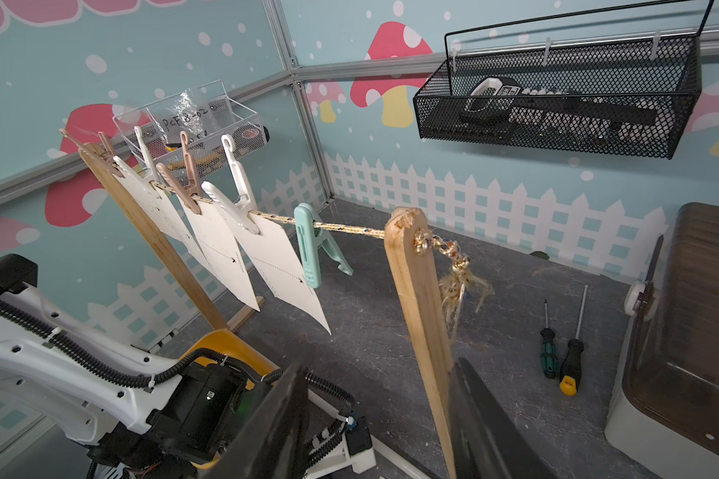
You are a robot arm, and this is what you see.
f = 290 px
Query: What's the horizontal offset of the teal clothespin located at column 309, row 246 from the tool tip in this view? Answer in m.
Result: The arm's lateral step to align the jaws with the teal clothespin located at column 309, row 246 is 0.046 meters to the left.
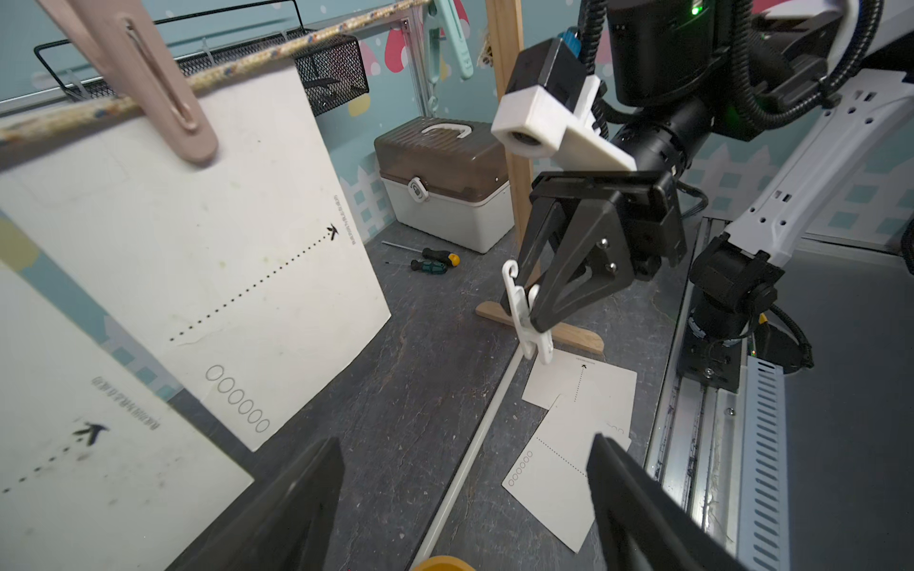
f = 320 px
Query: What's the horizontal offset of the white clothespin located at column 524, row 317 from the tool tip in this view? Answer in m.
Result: The arm's lateral step to align the jaws with the white clothespin located at column 524, row 317 is 0.038 meters to the right.
